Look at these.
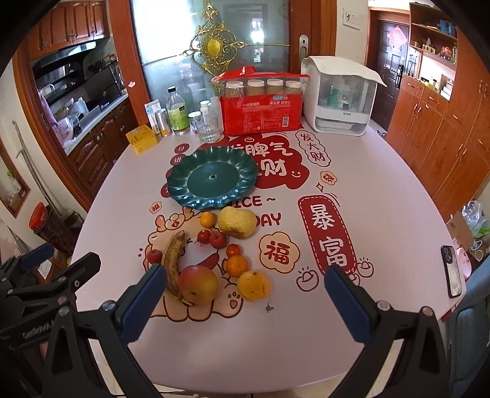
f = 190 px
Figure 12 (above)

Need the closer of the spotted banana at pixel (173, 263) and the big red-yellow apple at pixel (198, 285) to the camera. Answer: the big red-yellow apple
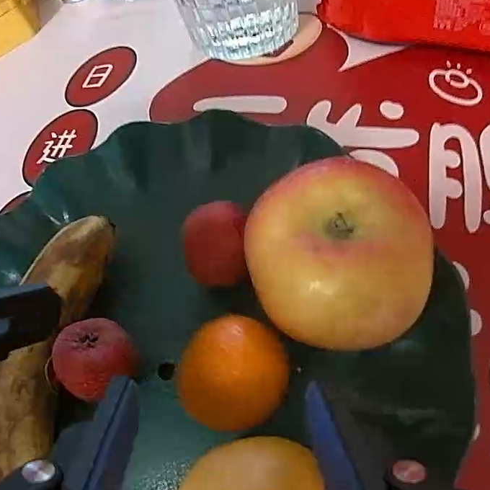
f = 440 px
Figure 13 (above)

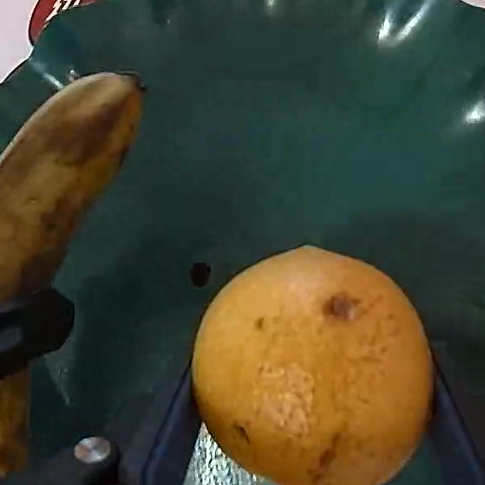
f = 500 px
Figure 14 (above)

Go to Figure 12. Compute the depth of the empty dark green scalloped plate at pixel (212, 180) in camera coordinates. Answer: 19.0 inches
